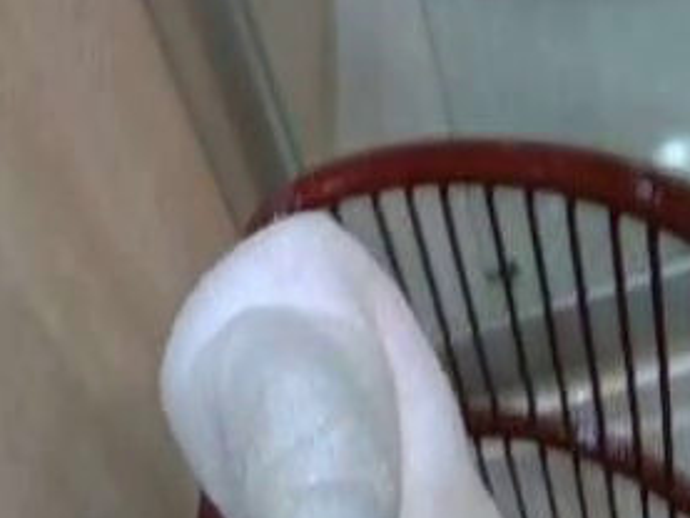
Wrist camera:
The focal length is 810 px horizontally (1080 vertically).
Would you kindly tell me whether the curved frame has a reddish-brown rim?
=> Yes, the curved frame has a reddish-brown rim.
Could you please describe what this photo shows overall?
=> A pale, smooth, rounded object fills the lower part of the view, and it looks a little blurry. Behind it is a curved frame with a row of thin bars, and there is a plain panel along the left side.
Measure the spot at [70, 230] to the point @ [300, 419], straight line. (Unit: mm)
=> The estimated distance from the point @ [300, 419] to the spot at [70, 230] is 134 millimeters.
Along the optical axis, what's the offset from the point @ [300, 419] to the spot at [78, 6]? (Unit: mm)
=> Subtracting the depth of the point @ [300, 419] from that of the spot at [78, 6] gives 128 millimeters.
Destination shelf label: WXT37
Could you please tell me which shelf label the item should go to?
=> Shelf label WXT37
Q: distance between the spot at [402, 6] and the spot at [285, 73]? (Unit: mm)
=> Measured point to point, the spot at [402, 6] and the spot at [285, 73] are 68 millimeters apart.
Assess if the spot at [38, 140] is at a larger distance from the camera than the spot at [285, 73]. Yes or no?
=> no
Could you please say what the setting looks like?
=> It looks like an indoor space with a light brown, wood-like surface on the left and a shiny grey surface in the background.
